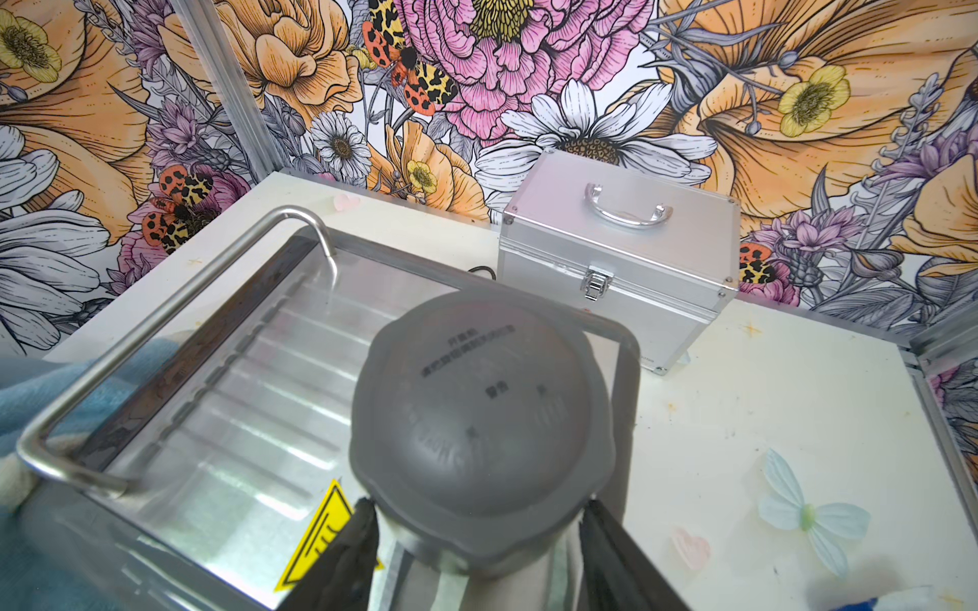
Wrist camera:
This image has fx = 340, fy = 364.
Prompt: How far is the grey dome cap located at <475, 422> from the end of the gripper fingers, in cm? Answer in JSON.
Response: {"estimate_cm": 2.7}

